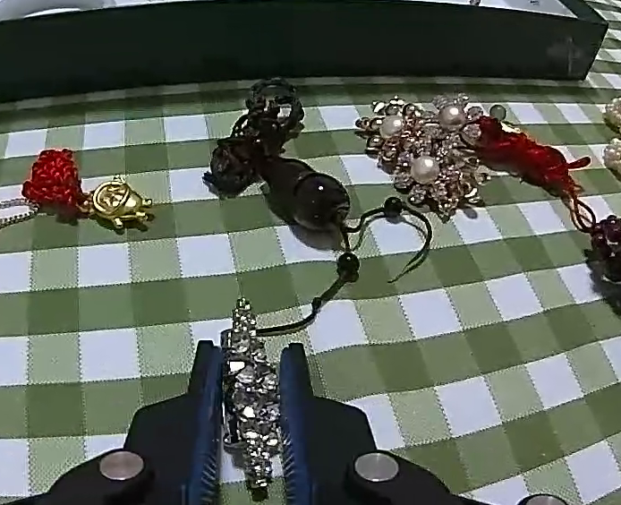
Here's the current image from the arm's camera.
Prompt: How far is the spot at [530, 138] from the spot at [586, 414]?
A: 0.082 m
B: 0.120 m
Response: B

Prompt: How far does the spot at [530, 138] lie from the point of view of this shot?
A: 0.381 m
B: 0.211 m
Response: B

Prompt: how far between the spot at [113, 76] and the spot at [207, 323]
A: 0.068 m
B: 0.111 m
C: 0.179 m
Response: B

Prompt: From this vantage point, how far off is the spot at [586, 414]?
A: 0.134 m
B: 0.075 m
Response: A

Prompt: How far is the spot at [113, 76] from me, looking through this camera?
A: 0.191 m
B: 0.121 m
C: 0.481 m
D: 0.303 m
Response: A

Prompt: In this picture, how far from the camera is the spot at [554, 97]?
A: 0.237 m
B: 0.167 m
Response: A

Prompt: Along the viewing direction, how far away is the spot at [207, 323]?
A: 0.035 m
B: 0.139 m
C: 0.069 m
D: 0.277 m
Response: B

